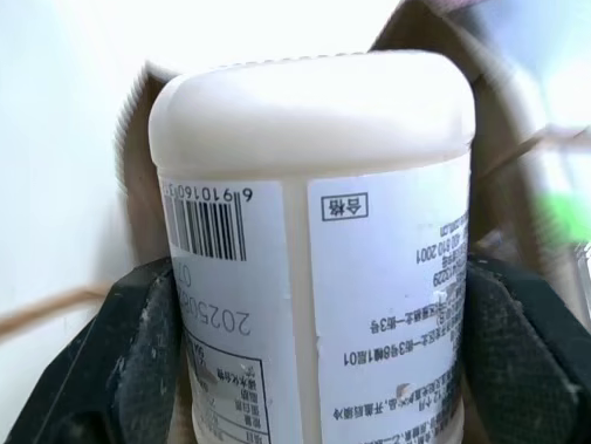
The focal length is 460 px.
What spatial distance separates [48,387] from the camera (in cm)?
5.9

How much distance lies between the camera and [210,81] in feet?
0.23

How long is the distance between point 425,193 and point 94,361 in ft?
0.17

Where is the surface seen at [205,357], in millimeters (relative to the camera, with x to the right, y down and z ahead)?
(-16, 24, 79)

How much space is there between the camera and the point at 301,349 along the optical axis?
0.07 m

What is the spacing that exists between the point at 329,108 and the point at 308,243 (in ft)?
0.06

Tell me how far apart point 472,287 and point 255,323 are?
4.1cm

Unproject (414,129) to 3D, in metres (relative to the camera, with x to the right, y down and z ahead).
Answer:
(0.017, -0.013, 0.069)

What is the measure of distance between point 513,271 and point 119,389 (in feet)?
0.22

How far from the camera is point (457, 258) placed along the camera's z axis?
0.252 feet

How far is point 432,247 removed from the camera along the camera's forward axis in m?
0.07

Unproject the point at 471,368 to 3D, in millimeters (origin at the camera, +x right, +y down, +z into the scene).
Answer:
(32, 27, 86)

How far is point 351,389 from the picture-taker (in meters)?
0.07

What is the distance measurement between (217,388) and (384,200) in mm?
42

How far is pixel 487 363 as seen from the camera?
80 mm

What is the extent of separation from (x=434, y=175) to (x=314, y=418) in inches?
1.65

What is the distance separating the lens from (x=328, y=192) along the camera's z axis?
67mm

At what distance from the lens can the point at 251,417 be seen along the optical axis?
0.07 meters
